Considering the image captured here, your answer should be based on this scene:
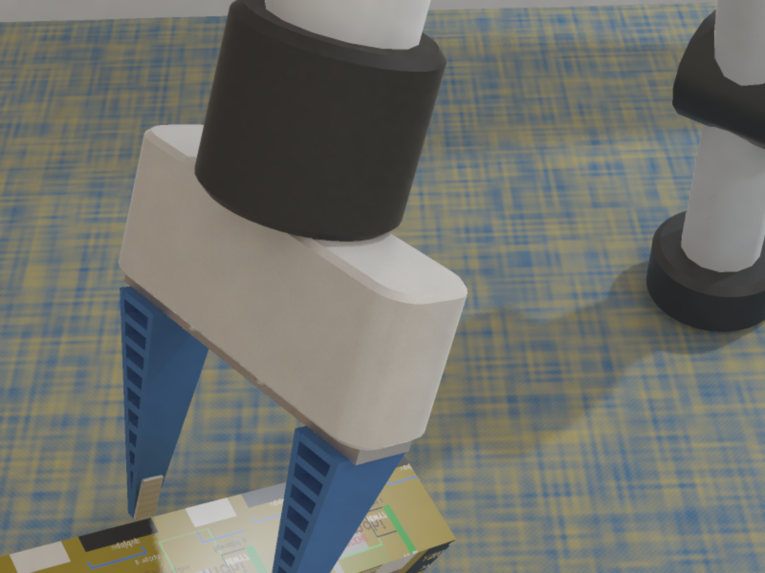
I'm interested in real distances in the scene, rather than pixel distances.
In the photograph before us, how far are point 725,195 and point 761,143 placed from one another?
4.4 centimetres

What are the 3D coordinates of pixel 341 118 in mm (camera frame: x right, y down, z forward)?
(-11, -44, 361)

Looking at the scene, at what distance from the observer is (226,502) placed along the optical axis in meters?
0.441

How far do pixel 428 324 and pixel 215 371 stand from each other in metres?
0.405

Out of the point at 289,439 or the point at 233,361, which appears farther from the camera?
the point at 289,439

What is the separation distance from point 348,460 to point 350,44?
0.115 meters

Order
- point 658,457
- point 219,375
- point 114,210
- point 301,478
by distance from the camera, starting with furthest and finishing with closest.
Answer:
point 114,210
point 219,375
point 658,457
point 301,478

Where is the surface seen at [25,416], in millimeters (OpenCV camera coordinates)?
(-191, 70, 733)

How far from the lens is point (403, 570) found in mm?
481

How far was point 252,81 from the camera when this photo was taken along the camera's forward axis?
364mm

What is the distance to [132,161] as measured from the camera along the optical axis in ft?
2.927

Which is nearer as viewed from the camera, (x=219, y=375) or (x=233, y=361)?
(x=233, y=361)

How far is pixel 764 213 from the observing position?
736 millimetres

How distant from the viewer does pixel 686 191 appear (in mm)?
865

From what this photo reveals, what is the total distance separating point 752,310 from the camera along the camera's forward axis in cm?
76.1

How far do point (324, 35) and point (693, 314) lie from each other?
45.3 cm

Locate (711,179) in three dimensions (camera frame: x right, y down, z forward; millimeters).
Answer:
(174, -57, 723)

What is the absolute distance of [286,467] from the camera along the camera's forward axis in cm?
70.6

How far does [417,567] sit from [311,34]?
214mm

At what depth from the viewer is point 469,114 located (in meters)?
0.927

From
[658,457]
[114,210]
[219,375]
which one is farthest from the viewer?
[114,210]

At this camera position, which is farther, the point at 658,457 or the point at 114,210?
the point at 114,210

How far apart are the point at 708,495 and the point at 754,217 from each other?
153 millimetres
